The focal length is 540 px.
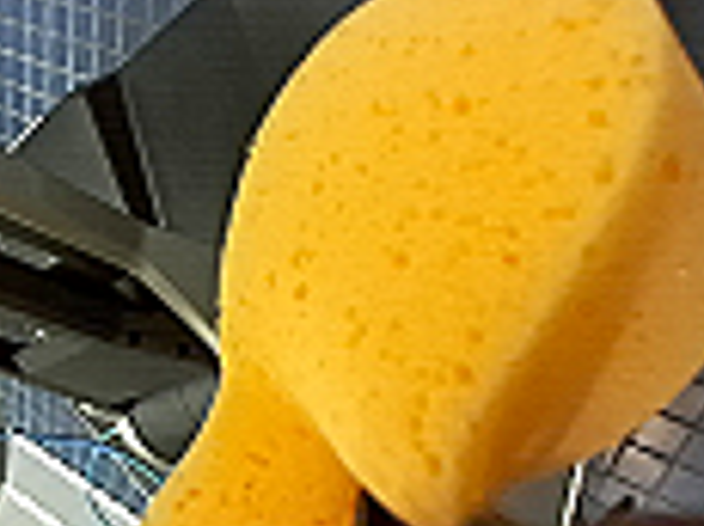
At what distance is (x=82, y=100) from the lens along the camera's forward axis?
494mm

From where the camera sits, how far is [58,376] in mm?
332

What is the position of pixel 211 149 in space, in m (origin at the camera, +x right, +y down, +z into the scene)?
(-0.127, -0.102, 0.474)

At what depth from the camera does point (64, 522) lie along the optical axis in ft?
3.475

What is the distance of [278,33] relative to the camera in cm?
38.6

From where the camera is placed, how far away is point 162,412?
1.266ft

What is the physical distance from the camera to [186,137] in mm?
488

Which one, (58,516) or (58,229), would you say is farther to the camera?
(58,516)

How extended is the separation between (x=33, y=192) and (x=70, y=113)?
11.51 inches

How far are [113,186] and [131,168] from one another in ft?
0.086

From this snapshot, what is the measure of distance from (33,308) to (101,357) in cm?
5.8

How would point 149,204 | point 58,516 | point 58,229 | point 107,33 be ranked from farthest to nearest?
point 58,516
point 107,33
point 149,204
point 58,229

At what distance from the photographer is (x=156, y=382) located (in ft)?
1.197

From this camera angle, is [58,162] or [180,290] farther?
[58,162]

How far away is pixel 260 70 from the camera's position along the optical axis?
39.9cm

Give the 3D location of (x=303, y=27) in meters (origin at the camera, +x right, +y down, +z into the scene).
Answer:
(-0.035, -0.166, 0.375)

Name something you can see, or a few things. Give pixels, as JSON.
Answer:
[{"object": "orange-yellow sponge", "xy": [462, 241]}]

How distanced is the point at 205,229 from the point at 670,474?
1.977ft
